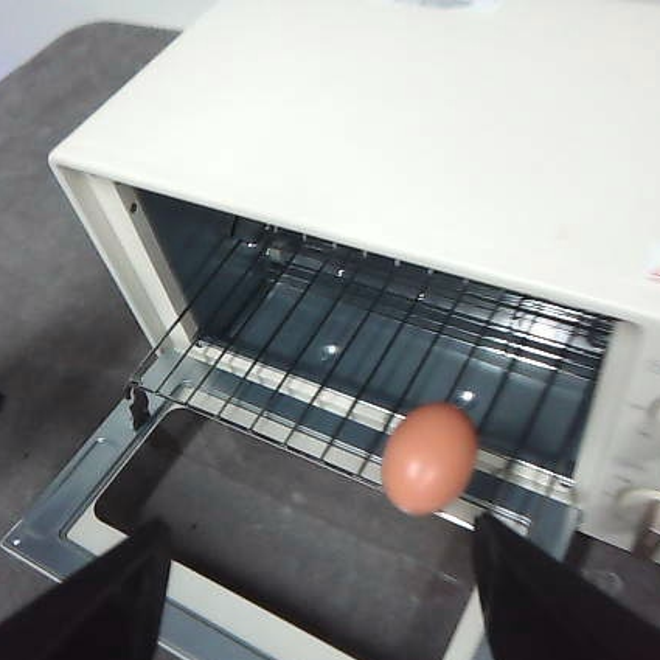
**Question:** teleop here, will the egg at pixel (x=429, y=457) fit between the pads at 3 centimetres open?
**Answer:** no

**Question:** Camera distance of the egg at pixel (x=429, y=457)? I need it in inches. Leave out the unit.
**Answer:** 13.7

